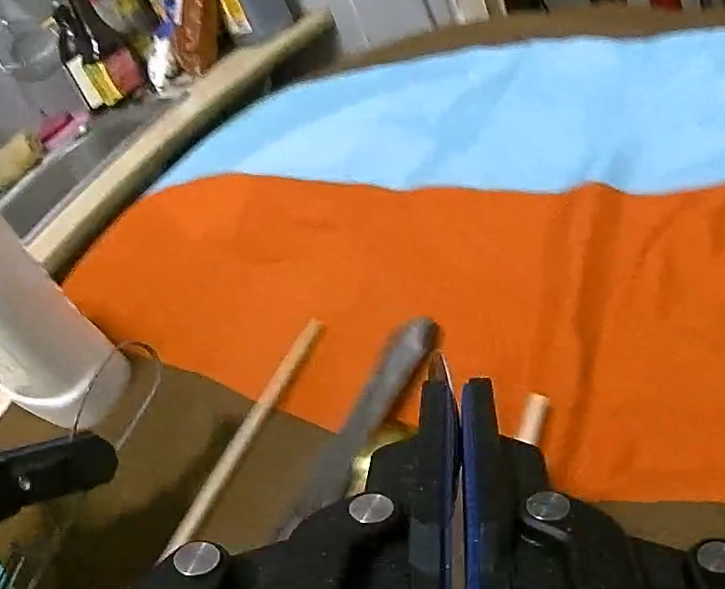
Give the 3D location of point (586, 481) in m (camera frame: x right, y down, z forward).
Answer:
(0.072, 0.063, 0.166)

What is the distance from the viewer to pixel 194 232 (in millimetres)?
378

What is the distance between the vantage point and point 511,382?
0.674 feet

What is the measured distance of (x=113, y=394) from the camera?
0.295m

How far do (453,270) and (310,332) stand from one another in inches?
2.91

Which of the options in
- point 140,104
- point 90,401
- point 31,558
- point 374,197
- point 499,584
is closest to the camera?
point 499,584

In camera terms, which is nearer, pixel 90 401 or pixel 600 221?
pixel 600 221

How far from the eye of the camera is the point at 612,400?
18.2 centimetres

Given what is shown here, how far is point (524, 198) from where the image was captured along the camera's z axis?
0.891 feet

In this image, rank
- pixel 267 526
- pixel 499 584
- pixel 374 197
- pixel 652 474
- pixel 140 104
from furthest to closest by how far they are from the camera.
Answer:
pixel 140 104, pixel 374 197, pixel 267 526, pixel 652 474, pixel 499 584

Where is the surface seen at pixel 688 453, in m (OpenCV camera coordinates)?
(0.104, 0.054, 0.155)

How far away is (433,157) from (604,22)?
0.175m

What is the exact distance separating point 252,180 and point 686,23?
328 mm

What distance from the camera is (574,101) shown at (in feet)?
0.991

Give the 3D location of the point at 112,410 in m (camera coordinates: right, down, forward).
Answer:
(-0.144, 0.067, 0.292)

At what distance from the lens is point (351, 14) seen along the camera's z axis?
77.0 cm

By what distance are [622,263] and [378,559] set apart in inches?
7.45

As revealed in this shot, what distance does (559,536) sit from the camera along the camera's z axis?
0.236ft

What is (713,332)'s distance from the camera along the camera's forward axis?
7.06 inches

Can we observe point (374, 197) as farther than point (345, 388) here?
Yes

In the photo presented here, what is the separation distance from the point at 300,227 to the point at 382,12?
56.0cm

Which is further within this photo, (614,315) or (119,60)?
(119,60)
